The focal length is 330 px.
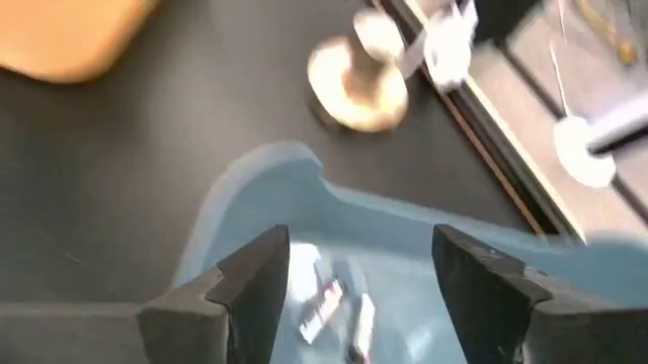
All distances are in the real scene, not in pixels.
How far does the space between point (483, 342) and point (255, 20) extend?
1.261 feet

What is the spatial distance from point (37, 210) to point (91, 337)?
0.977 feet

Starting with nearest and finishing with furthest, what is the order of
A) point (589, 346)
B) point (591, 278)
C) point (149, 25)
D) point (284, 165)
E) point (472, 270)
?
point (589, 346) < point (472, 270) < point (284, 165) < point (591, 278) < point (149, 25)

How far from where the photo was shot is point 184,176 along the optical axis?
28.6 cm

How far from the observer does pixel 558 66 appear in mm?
1794

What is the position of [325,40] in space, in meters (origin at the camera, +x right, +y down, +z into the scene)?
(0.000, -0.164, 0.376)

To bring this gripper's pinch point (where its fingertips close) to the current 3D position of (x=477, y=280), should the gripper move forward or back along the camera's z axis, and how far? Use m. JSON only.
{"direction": "back", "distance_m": 0.033}

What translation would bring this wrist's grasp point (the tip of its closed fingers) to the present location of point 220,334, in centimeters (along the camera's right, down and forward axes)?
(-2.8, 0.7, -5.4)

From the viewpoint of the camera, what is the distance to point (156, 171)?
284 millimetres

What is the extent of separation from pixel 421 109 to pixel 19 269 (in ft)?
1.26

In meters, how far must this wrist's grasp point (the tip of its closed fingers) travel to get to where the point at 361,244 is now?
0.17

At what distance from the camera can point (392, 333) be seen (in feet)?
0.88

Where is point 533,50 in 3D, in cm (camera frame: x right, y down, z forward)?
(114.8, -73.7, 178.9)

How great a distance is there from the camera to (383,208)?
23.4 centimetres

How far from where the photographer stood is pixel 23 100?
0.28m

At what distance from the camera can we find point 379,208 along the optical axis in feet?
0.76

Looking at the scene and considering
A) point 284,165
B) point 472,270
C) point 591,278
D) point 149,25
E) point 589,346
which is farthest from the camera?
point 149,25

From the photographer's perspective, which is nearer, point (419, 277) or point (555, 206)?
point (419, 277)

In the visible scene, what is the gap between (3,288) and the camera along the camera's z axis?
9.12 inches

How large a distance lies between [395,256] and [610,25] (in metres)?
2.50

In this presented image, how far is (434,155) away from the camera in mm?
347

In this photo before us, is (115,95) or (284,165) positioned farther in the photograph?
(115,95)

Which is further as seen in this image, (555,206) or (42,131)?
(555,206)

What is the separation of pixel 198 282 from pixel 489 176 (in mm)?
348

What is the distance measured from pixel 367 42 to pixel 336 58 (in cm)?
6.9

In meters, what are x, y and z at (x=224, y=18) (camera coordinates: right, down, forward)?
(-0.112, -0.183, 0.360)

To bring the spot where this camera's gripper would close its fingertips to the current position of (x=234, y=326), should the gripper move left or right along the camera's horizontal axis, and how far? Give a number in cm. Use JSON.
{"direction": "left", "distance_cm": 2.7}
